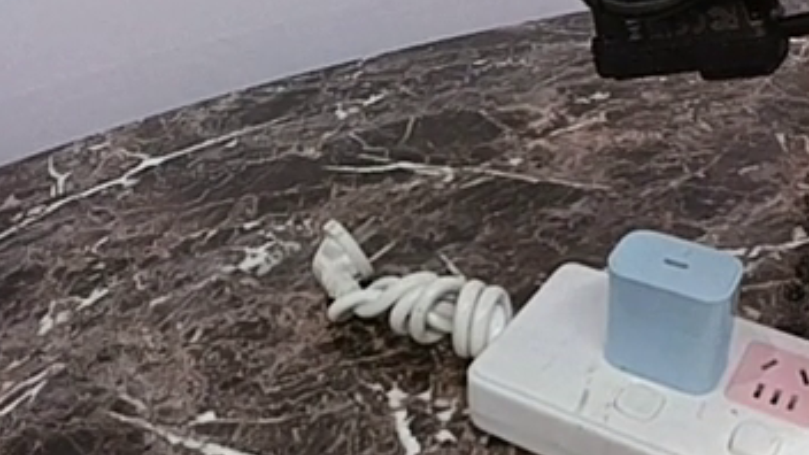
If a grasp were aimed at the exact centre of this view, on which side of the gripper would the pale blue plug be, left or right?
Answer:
right
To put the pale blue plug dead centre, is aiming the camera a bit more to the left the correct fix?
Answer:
no
